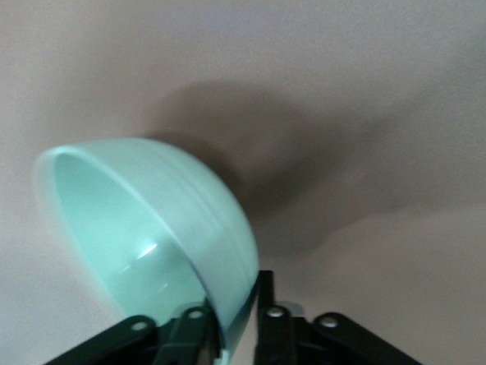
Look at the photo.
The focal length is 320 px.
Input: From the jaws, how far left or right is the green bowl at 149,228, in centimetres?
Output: 6.4 left
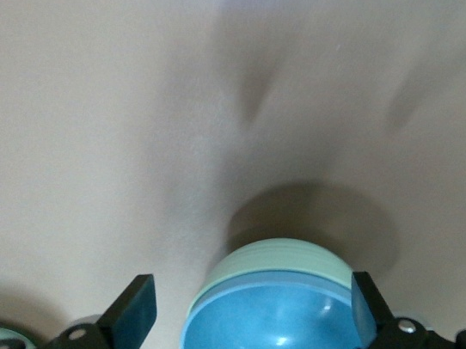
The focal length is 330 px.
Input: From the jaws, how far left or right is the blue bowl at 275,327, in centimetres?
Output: 1.0 right
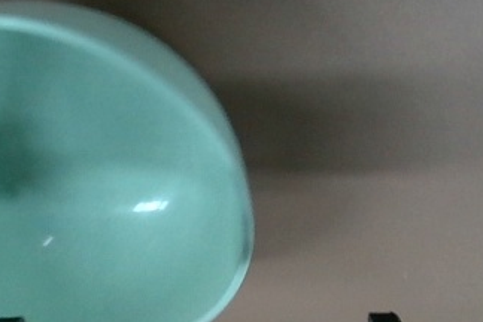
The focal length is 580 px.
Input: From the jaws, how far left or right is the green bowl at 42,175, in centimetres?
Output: 6.7 left
